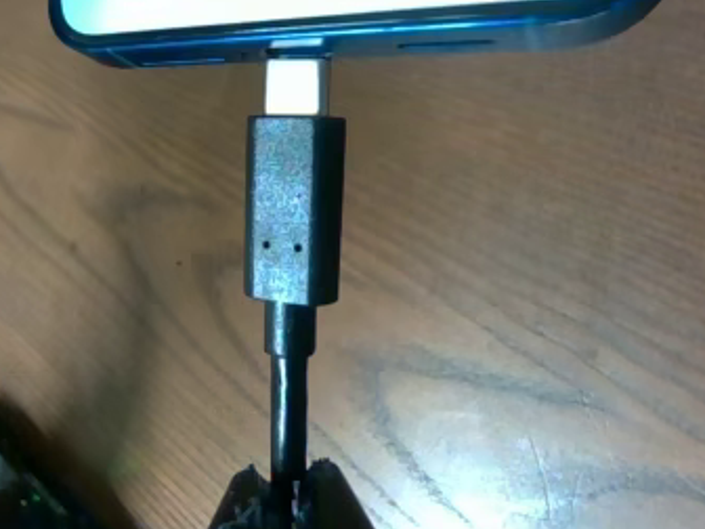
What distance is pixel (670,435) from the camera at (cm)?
26.1 cm.
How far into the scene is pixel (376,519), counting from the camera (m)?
0.309 m.
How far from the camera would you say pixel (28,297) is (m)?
0.446 m.
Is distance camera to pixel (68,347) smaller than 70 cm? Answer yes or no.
Yes.
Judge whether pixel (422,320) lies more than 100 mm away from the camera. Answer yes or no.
Yes.
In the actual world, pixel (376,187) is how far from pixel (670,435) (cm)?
15.8 cm.
